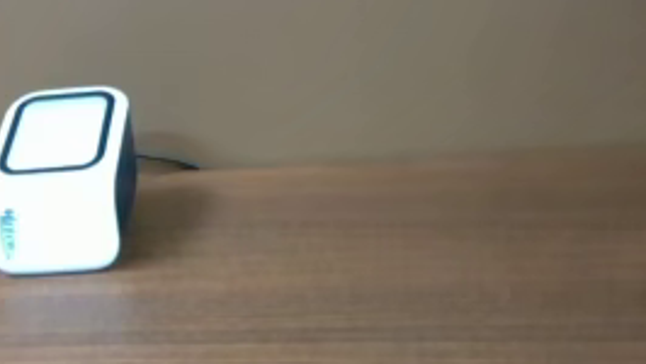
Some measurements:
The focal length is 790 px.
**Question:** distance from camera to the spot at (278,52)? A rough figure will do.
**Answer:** It's about 606 mm away.

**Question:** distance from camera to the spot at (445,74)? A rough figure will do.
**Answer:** It's about 613 mm away.

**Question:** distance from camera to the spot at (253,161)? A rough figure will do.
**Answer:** It's about 647 mm away.

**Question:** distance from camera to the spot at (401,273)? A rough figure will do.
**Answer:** It's about 490 mm away.

